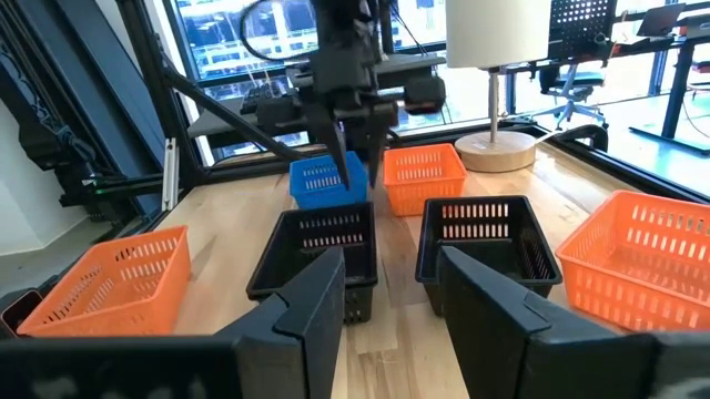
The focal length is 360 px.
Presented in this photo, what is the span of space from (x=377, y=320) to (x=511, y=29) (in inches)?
18.01

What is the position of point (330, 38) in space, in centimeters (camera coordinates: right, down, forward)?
(-2.9, -15.4, 33.9)

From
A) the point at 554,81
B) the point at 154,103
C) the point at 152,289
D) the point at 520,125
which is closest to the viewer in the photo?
the point at 152,289

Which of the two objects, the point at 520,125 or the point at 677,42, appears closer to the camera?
the point at 520,125

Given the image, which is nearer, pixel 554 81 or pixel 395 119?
pixel 395 119

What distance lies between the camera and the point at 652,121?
3.217 m

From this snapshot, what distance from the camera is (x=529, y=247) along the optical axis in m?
0.360

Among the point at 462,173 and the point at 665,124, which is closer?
the point at 462,173

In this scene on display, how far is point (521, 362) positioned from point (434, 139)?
2.536 ft

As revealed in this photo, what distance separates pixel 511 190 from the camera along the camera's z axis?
0.545m

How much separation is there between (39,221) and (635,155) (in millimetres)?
4260

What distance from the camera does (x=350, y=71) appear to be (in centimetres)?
33.9

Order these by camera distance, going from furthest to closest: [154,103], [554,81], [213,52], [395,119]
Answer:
[554,81] → [213,52] → [154,103] → [395,119]

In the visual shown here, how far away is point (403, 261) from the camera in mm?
419

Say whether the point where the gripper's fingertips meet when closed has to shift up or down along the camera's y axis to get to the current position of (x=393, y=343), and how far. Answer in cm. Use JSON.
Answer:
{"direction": "down", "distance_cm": 10.4}

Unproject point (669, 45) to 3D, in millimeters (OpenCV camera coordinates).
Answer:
(2050, -1037, 2379)

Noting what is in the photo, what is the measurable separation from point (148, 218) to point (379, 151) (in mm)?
502

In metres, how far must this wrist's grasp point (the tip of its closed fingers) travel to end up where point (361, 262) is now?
0.314

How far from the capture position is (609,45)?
7.245 feet

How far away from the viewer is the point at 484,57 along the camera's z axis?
54.7cm

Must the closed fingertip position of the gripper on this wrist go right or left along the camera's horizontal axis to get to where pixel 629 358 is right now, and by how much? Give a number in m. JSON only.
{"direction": "right", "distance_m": 0.020}

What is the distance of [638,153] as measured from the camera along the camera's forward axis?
2.853 m

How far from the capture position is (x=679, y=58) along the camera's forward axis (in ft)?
9.043

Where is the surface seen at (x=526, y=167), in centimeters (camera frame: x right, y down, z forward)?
(28.3, -5.8, 61.6)

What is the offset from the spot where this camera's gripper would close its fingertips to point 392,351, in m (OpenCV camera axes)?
(0.015, 0.108, 0.193)

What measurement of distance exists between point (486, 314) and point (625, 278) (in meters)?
0.254

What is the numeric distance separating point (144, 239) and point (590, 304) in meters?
0.478
